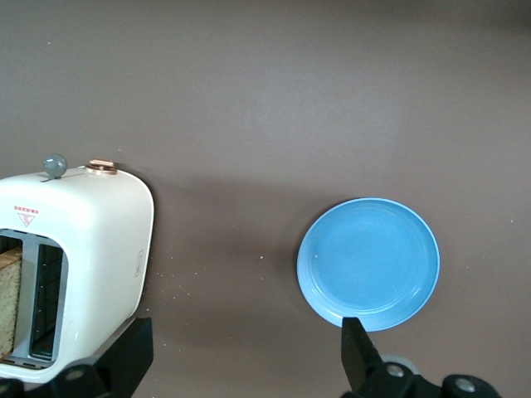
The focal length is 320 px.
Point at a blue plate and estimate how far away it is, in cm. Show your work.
Pixel: (367, 261)
Opposite edges: (297, 264), (439, 264)
Apparent size = 439 - 297 = 142 px
Physical size ≈ 19.8 cm
Distance from the camera = focal length × physical size / apparent size = 320 × 19.8 / 142 = 44.6 cm
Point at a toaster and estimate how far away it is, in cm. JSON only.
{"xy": [80, 224], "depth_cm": 31.1}
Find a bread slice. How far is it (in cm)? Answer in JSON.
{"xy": [10, 259], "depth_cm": 31.7}
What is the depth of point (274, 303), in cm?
49.2
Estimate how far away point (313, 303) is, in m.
0.47
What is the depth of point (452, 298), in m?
0.48
